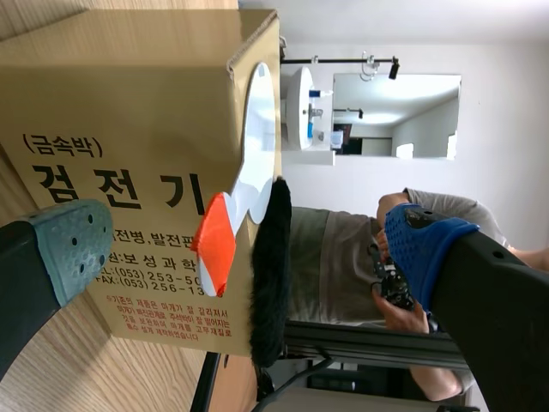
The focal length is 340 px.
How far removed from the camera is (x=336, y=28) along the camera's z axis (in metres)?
2.104

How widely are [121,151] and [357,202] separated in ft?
7.912

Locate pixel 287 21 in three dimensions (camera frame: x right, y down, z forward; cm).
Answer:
(5.0, -111.3, 203.5)

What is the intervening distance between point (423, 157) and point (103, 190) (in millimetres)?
2554

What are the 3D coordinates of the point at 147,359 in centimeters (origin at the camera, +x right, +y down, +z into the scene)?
(-10.7, 12.6, 26.9)

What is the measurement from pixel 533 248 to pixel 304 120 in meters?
1.814

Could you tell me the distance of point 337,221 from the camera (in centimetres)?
110.1

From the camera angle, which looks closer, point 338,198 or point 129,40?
point 129,40

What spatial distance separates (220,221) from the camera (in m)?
0.097

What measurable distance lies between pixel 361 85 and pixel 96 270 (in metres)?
2.571

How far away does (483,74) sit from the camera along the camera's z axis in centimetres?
221.5

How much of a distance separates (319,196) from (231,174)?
237.9 cm

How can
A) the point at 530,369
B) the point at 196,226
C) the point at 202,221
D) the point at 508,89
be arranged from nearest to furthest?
the point at 530,369 < the point at 202,221 < the point at 196,226 < the point at 508,89

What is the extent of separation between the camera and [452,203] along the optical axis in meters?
0.955

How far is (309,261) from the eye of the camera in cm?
106.8

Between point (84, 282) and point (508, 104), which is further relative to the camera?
point (508, 104)

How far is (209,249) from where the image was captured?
0.090 metres

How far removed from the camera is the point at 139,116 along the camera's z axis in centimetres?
11.3

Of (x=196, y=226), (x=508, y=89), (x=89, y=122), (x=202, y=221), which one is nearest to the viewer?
(x=202, y=221)

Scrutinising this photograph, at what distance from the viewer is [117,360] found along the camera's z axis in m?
0.228

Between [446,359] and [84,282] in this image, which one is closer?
[84,282]

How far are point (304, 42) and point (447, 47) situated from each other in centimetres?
95.9

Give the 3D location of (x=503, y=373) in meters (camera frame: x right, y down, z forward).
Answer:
(0.047, 0.035, 0.069)
